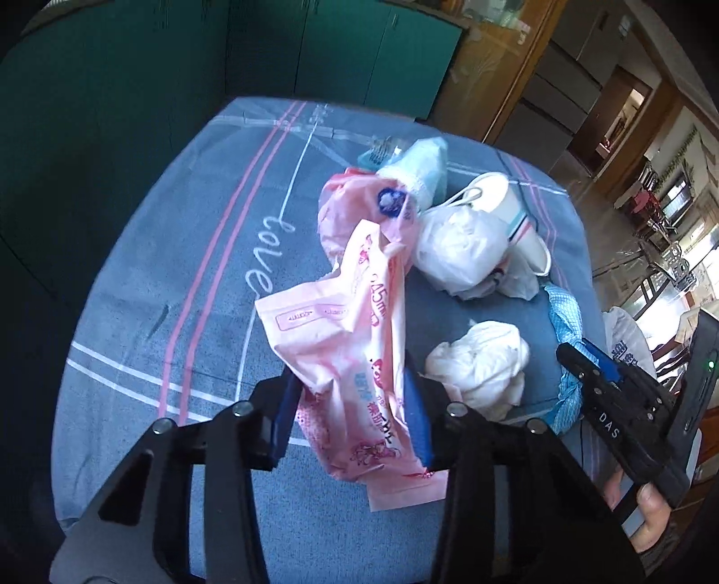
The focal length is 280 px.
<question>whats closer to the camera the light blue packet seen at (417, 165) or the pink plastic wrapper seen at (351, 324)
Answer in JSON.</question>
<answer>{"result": "pink plastic wrapper"}</answer>
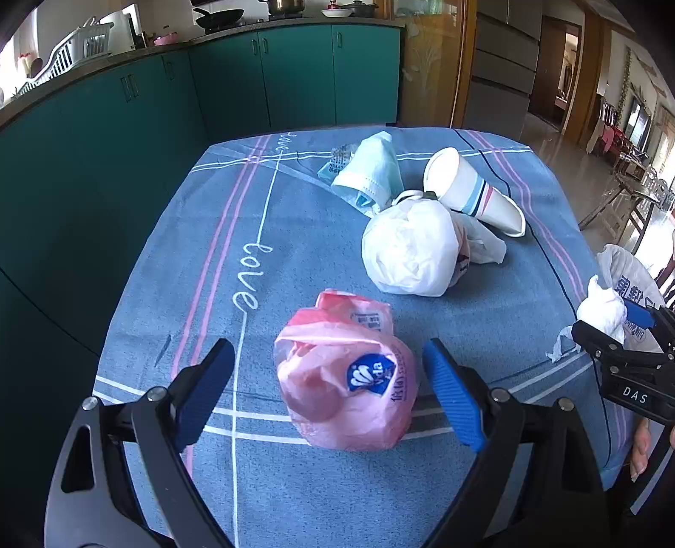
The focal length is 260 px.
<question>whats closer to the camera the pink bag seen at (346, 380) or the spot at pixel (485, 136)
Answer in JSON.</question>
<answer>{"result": "pink bag seen at (346, 380)"}</answer>
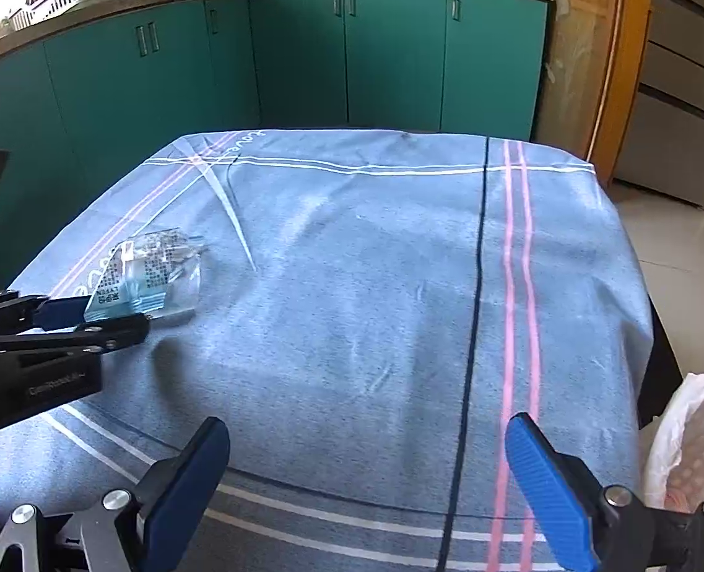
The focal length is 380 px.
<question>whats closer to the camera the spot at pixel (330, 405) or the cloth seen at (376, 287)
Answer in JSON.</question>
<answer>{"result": "spot at pixel (330, 405)"}</answer>
